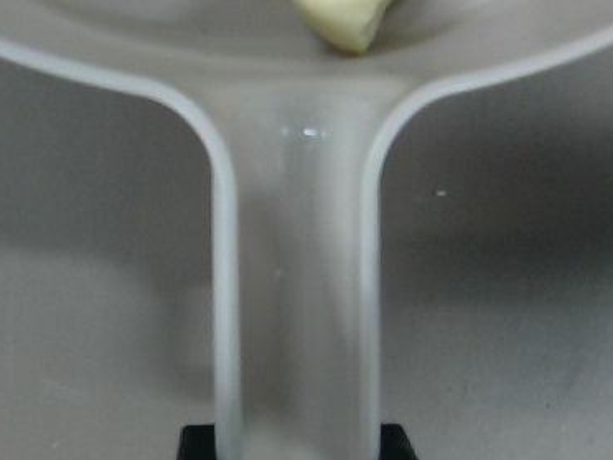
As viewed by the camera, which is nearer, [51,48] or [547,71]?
[51,48]

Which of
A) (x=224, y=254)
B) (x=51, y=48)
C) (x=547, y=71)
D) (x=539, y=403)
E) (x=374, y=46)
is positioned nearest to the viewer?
(x=224, y=254)

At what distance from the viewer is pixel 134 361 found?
8.85 inches

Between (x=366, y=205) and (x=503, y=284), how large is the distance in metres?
0.098

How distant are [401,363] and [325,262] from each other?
0.090m

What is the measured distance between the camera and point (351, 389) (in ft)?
0.479

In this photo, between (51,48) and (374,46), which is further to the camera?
(374,46)

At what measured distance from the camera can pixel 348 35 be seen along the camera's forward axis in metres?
0.179

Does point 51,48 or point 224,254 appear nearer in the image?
point 224,254

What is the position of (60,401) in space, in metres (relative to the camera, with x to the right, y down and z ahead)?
(-0.075, 0.052, 0.226)

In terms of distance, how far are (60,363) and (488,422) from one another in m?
0.132

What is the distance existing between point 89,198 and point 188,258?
0.032 metres

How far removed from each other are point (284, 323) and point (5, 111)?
0.104 metres

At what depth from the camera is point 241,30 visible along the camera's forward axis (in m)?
0.195

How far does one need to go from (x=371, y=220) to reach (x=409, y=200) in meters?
0.077

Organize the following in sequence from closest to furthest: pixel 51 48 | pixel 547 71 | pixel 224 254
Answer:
pixel 224 254 < pixel 51 48 < pixel 547 71

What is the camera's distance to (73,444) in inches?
9.07

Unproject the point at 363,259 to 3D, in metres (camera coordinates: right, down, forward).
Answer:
(0.010, 0.006, 0.145)

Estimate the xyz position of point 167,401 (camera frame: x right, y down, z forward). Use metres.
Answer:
(-0.042, 0.052, 0.229)

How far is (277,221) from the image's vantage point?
15.4 cm

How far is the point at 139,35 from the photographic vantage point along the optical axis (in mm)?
192

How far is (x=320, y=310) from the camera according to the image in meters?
0.152

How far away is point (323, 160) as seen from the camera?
0.500 ft
